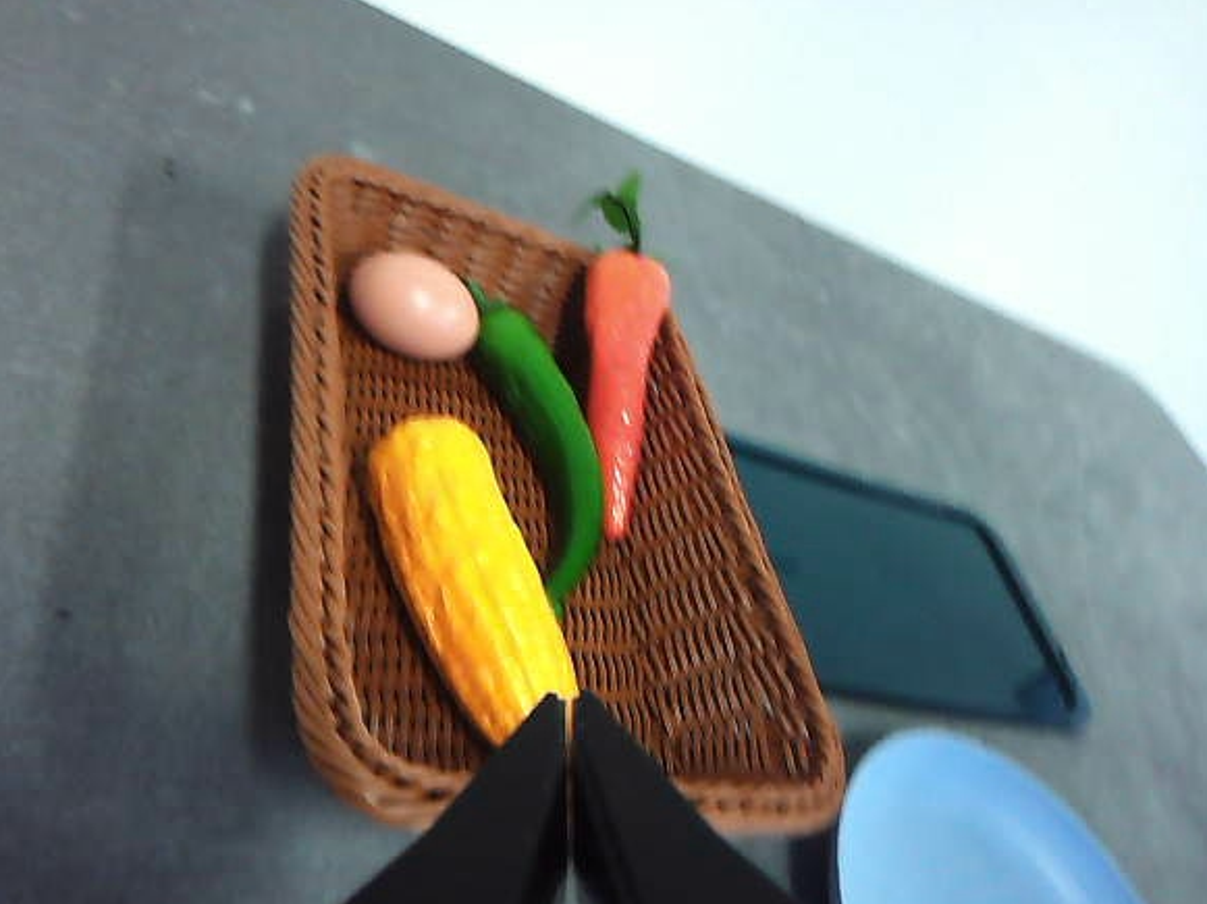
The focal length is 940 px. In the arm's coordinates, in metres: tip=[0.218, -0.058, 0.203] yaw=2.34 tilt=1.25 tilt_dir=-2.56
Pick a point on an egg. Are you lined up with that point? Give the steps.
Egg: pixel (412, 306)
Spot straight below the gripper: below the picture
Gap right in the picture ~ -0.011 m
Gap up in the picture ~ 0.281 m
Picture right, in the arm's axes = (cos(yaw), sin(yaw)) = (cos(2.34), sin(2.34)) = (-0.696, 0.718)
Picture up, in the arm's axes = (-sin(yaw), cos(yaw)) = (-0.718, -0.696)
Move = gap right * picture right + gap up * picture up = -0.011 * (-0.696, 0.718) + 0.281 * (-0.718, -0.696) = (-0.194, -0.203) m
Goal = tip + move = (0.218, -0.058) + (-0.194, -0.203) = (0.024, -0.261) m
Distance to move = sqrt((-0.194)**2 + (-0.203)**2) = 0.281 m
Lined up (within 0.02 m)? 0.281 >= 0.02, so no
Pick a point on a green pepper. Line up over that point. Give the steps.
Green pepper: pixel (539, 416)
Spot straight below the gripper: below the picture
Gap right in the picture ~ 0.057 m
Gap up in the picture ~ 0.260 m
Picture right, in the arm's axes = (cos(yaw), sin(yaw)) = (cos(2.34), sin(2.34)) = (-0.696, 0.718)
Picture up, in the arm's axes = (-sin(yaw), cos(yaw)) = (-0.718, -0.696)
Move = gap right * picture right + gap up * picture up = 0.057 * (-0.696, 0.718) + 0.260 * (-0.718, -0.696) = (-0.226, -0.140) m
Goal = tip + move = (0.218, -0.058) + (-0.226, -0.140) = (-0.008, -0.198) m
Distance to move = sqrt((-0.226)**2 + (-0.140)**2) = 0.266 m
Lined up before moving (within 0.02 m)? 0.266 >= 0.02, so no
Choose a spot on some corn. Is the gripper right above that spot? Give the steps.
Corn: pixel (466, 576)
Spot straight below the gripper: below the picture
Gap right in the picture ~ 0.027 m
Gap up in the picture ~ 0.140 m
Picture right, in the arm's axes = (cos(yaw), sin(yaw)) = (cos(2.34), sin(2.34)) = (-0.696, 0.718)
Picture up, in the arm's axes = (-sin(yaw), cos(yaw)) = (-0.718, -0.696)
Move = gap right * picture right + gap up * picture up = 0.027 * (-0.696, 0.718) + 0.140 * (-0.718, -0.696) = (-0.119, -0.078) m
Goal = tip + move = (0.218, -0.058) + (-0.119, -0.078) = (0.099, -0.136) m
Distance to move = sqrt((-0.119)**2 + (-0.078)**2) = 0.142 m
Lined up (within 0.02 m)? 0.142 >= 0.02, so no
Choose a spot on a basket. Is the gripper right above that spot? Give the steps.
Basket: pixel (732, 678)
Spot straight below the gripper: below the picture
Gap right in the picture ~ 0.148 m
Gap up in the picture ~ 0.154 m
Picture right, in the arm's axes = (cos(yaw), sin(yaw)) = (cos(2.34), sin(2.34)) = (-0.696, 0.718)
Picture up, in the arm's axes = (-sin(yaw), cos(yaw)) = (-0.718, -0.696)
Move = gap right * picture right + gap up * picture up = 0.148 * (-0.696, 0.718) + 0.154 * (-0.718, -0.696) = (-0.214, -0.001) m
Goal = tip + move = (0.218, -0.058) + (-0.214, -0.001) = (0.004, -0.059) m
Distance to move = sqrt((-0.214)**2 + (-0.001)**2) = 0.214 m
Lined up (within 0.02 m)? 0.214 >= 0.02, so no
